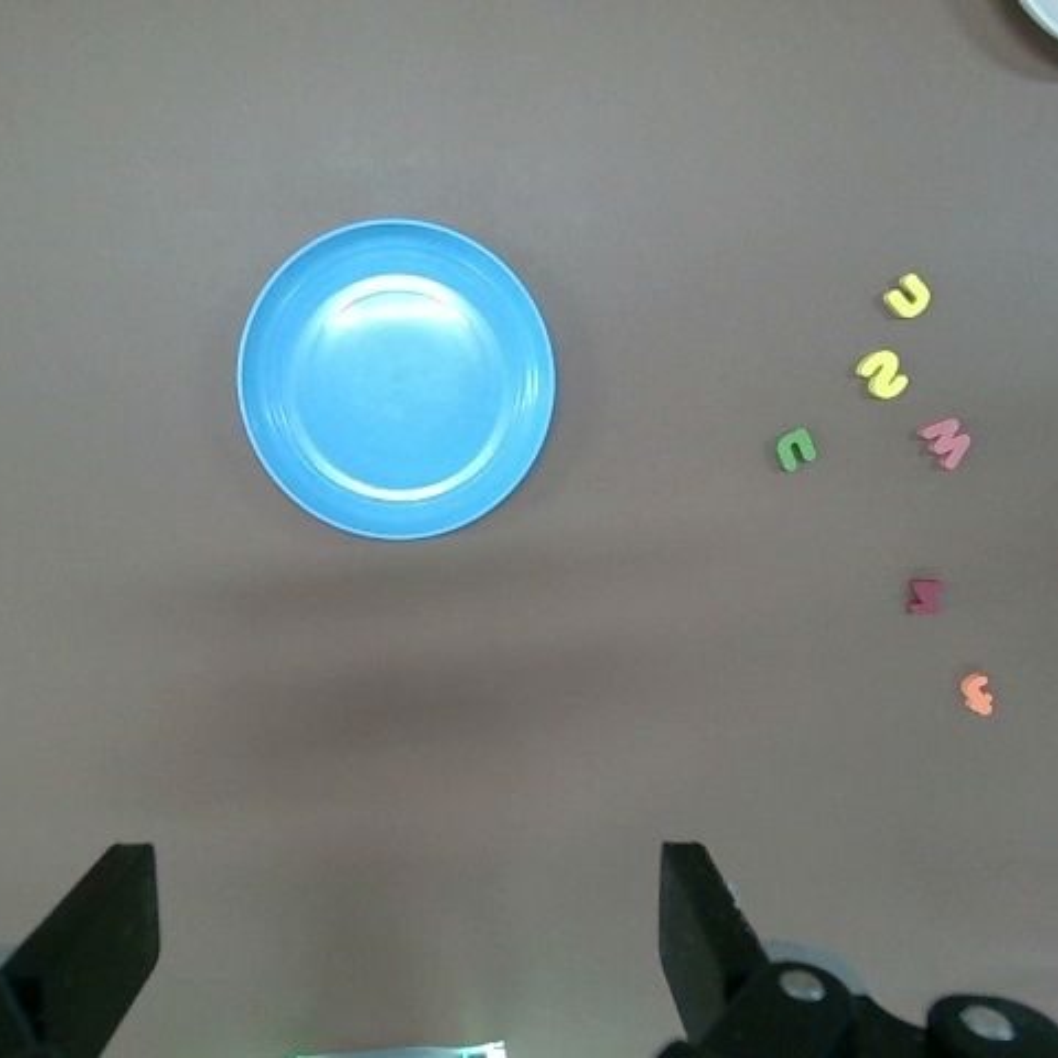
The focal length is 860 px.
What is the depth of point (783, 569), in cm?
59.4
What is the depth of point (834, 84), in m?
0.533
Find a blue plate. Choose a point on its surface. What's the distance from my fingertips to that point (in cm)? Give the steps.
Where the fingertips would meet: pixel (411, 861), depth ≈ 16.4 cm
Blue plate: pixel (397, 373), depth ≈ 54.7 cm
Ahead = object depth - fingertip depth = 54.7 - 16.4 = 38.3 cm
Right of the fingertips ≈ -3.3 cm
Down from the fingertips ≈ -16.8 cm
Distance = sqrt(ahead^2 + right^2 + down^2) = sqrt(38.3^2 + (-3.3)^2 + (-16.8)^2) = 42.0 cm
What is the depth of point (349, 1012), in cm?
64.5
